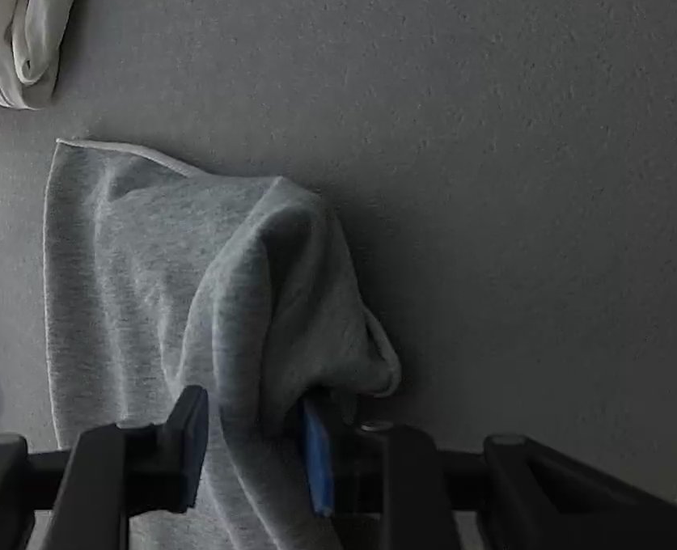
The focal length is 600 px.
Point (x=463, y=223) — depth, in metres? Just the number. 0.149
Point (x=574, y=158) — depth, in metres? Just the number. 0.129
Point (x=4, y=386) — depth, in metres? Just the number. 0.375
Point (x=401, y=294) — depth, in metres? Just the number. 0.162
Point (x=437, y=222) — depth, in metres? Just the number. 0.154
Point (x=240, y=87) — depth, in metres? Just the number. 0.199
